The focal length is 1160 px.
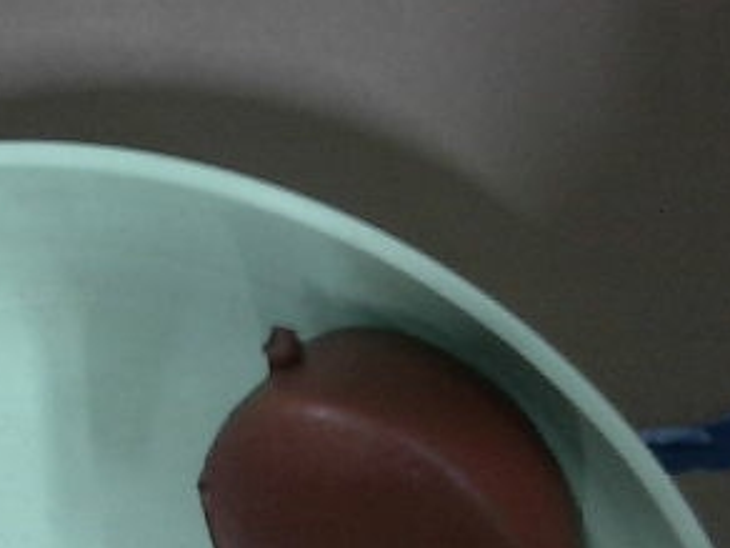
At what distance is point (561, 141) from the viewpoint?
0.17 m

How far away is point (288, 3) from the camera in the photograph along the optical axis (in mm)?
163

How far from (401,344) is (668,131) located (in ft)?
0.16

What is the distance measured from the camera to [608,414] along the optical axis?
146 mm

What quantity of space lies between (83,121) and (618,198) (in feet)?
0.26

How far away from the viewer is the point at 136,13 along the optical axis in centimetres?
16.4

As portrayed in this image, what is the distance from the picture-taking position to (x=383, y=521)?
136 mm

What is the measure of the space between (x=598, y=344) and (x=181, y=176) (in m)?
0.07

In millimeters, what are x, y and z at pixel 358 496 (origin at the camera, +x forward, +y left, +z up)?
(136, 1, -26)

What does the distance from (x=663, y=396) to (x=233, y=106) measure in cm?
7.6

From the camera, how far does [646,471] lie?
14.7 cm

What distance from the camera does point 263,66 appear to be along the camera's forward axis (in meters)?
0.17

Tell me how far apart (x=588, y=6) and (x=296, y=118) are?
1.68 inches

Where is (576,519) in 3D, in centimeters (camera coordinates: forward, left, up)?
(15.6, -2.8, -3.2)

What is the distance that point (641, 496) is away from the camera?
0.499 feet

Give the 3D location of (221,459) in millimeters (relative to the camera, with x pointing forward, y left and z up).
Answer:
(141, 18, -23)

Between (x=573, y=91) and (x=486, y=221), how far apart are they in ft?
0.07

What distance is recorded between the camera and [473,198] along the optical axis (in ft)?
0.55
